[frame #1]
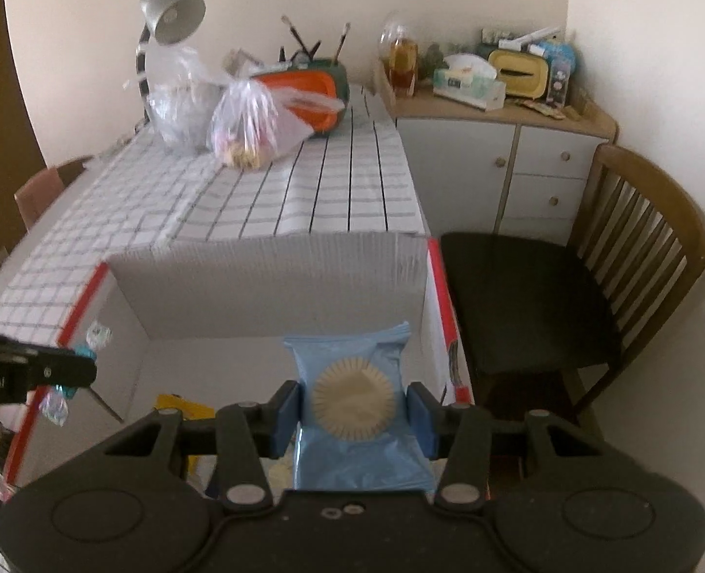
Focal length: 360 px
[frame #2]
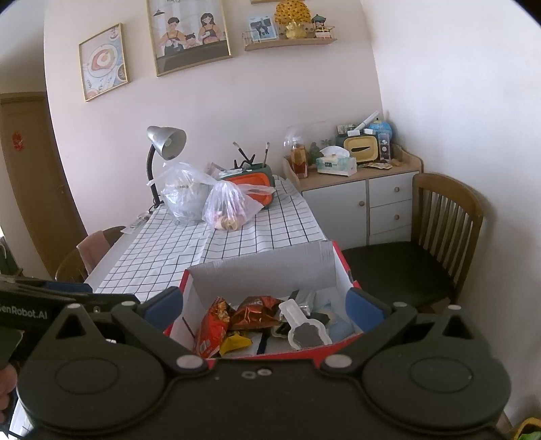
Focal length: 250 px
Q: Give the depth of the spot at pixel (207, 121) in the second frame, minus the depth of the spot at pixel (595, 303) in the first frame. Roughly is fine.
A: 37 cm
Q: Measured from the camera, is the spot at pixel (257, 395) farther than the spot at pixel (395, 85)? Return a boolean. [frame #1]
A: false
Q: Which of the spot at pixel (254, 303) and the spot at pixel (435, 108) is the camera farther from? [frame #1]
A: the spot at pixel (435, 108)
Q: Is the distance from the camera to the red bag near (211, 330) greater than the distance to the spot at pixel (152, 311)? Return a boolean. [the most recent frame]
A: true
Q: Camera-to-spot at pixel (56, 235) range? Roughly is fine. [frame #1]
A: ~51 cm
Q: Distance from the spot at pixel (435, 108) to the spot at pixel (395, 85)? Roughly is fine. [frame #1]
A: ~12 cm
